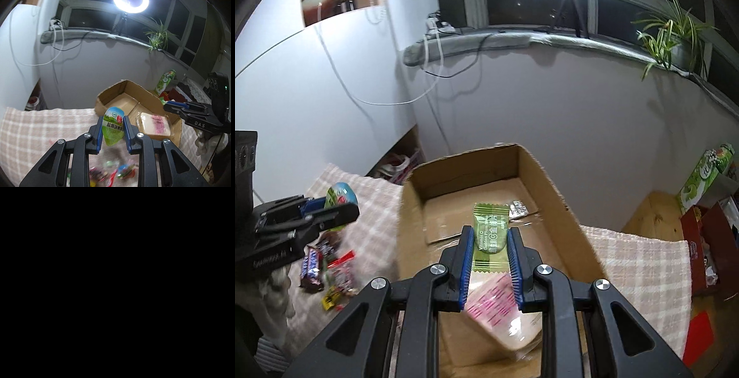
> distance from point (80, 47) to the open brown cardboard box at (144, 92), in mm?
Approximately 442 mm.
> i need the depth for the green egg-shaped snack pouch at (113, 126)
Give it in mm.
Maybe 99 mm.
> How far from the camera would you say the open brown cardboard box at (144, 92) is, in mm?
The camera is 310 mm from the open brown cardboard box at (144, 92).
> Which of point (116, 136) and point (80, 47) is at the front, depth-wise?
Point (116, 136) is closest.
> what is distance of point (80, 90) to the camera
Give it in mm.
It's about 669 mm away.
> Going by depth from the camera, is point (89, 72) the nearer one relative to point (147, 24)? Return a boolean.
true
